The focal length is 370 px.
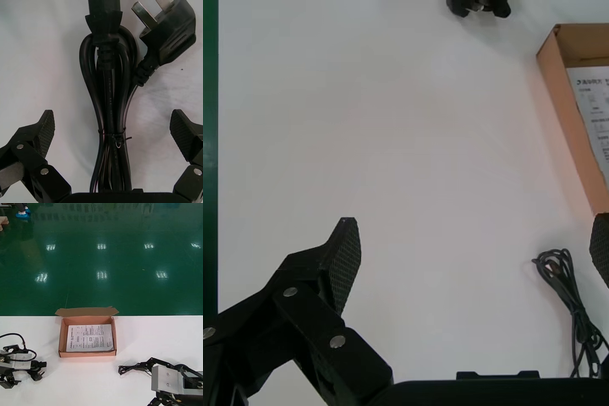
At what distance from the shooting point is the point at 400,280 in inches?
12.75

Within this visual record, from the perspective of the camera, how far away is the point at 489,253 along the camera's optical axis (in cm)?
34.2

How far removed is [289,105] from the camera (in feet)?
1.234

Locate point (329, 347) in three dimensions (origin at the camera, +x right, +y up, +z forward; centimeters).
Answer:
(-1.6, -3.1, 8.2)

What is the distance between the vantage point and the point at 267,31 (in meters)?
0.407

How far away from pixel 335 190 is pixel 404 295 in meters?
0.114

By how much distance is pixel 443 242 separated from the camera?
341mm

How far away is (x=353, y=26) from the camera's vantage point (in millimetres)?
425

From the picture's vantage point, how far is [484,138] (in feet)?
1.281

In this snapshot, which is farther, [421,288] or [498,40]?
[498,40]

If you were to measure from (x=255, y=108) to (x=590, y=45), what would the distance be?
1.259 feet

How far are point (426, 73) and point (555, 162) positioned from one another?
173mm

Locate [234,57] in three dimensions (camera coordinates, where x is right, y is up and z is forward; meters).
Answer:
(-0.169, 0.145, 0.390)

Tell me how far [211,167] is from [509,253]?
0.839 m

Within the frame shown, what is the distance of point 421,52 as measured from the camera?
0.424 m

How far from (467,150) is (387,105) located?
95 mm

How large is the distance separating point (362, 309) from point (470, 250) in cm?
10.9

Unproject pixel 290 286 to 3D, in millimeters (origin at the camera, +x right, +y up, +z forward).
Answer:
(-31, -23, 105)

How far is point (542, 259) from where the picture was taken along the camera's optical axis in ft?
1.103
